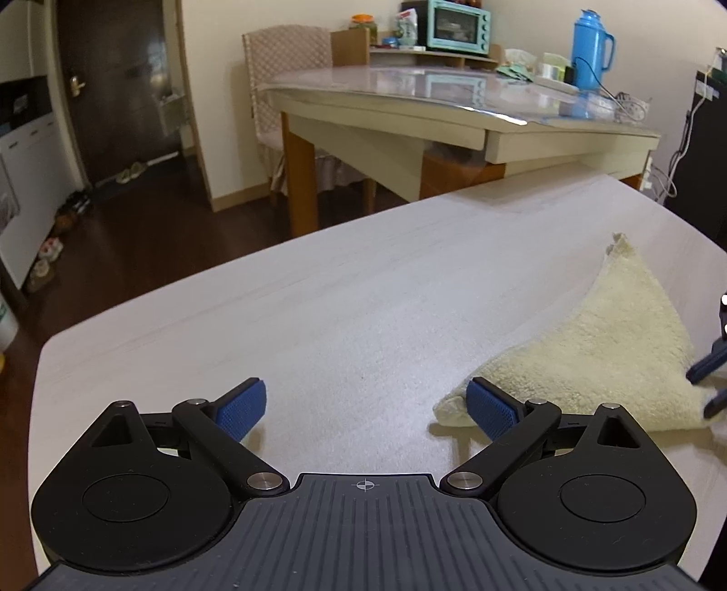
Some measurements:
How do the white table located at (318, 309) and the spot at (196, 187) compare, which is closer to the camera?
the white table located at (318, 309)
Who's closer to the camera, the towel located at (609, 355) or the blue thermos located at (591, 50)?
the towel
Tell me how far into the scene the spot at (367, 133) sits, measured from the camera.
0.497m
